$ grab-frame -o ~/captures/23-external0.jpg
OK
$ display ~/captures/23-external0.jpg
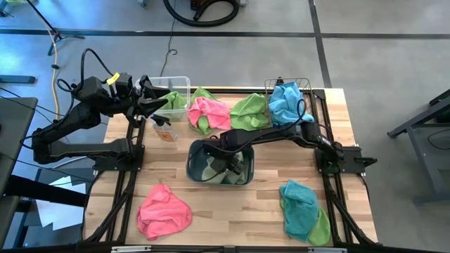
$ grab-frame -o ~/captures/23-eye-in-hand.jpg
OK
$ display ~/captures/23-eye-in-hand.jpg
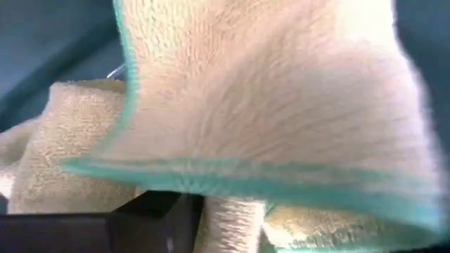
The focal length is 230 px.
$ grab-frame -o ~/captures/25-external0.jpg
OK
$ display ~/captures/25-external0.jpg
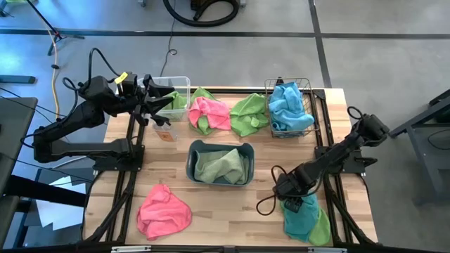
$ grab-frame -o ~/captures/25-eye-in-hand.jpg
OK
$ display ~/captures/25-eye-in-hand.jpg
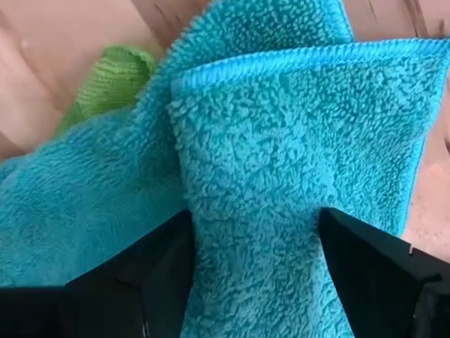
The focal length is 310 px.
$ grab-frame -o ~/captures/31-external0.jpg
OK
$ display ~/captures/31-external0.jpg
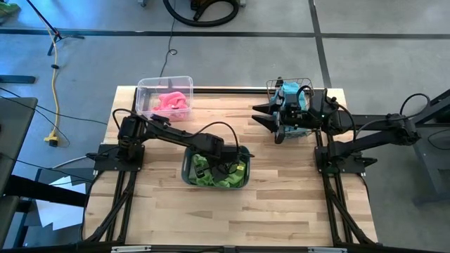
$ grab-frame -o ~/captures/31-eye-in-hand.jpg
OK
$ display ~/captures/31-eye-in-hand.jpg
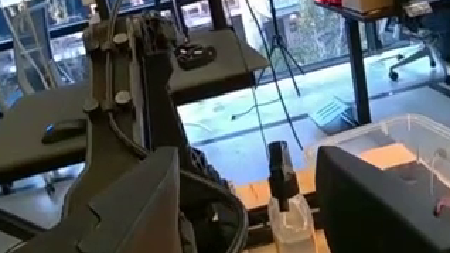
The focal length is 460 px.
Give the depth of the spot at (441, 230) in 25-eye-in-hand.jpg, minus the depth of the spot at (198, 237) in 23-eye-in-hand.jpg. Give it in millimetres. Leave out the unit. 65
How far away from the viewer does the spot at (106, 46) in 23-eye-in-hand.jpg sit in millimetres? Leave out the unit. 125
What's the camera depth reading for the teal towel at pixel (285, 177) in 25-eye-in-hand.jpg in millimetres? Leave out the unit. 101
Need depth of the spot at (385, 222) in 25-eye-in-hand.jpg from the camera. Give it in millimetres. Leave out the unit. 121
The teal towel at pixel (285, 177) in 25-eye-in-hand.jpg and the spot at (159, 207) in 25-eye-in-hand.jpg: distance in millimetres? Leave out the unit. 49
